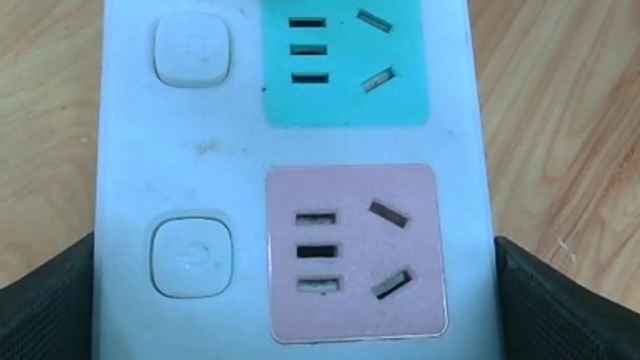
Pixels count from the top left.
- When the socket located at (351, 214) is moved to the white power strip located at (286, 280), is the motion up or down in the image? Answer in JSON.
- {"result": "down"}
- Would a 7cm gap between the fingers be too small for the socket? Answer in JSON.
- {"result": false}
